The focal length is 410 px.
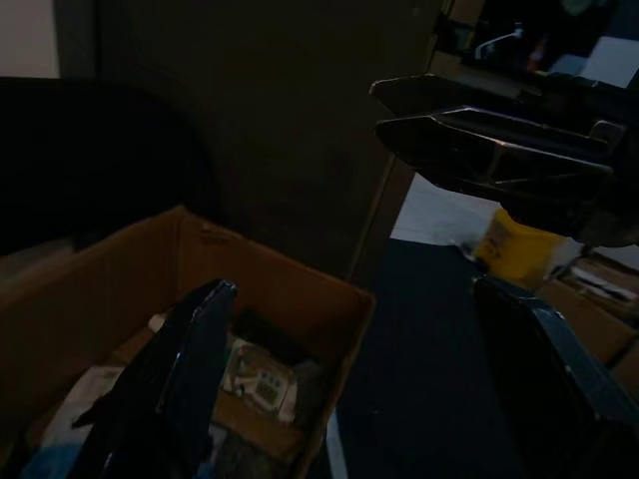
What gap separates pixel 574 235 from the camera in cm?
15.7

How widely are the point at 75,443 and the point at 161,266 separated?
0.774 ft

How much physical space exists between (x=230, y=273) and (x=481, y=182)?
1.572 feet

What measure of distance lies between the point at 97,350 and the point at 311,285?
26.9cm

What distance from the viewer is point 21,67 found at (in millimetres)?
462

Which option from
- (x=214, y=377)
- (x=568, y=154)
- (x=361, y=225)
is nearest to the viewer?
(x=214, y=377)

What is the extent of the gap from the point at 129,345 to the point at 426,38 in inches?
23.46

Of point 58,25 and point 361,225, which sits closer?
point 58,25

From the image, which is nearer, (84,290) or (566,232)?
(566,232)

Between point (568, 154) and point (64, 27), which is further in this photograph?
point (64, 27)

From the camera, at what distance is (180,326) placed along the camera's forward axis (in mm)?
80

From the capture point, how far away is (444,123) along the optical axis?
126mm

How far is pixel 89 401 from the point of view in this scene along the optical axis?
0.425 meters

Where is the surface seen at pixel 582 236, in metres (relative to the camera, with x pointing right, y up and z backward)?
(0.099, -0.001, -0.156)

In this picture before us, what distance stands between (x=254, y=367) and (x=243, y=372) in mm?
14

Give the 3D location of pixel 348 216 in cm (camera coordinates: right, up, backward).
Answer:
(4.6, 3.4, -75.1)

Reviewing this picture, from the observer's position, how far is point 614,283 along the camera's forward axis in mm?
1202

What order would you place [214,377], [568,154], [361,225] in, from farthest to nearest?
1. [361,225]
2. [568,154]
3. [214,377]

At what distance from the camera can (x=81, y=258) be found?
0.417 m

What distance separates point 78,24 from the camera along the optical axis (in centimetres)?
49.1

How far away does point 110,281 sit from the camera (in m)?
0.463

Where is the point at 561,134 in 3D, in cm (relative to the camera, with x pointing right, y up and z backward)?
(7.3, 3.1, -12.6)

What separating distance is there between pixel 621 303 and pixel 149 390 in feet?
4.683
